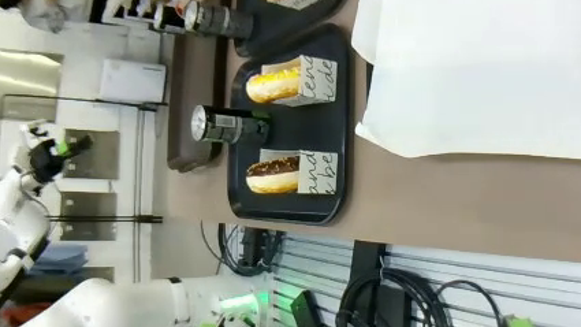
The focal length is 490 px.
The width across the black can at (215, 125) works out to 4.9 cm.
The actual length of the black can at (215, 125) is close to 12.2 cm.
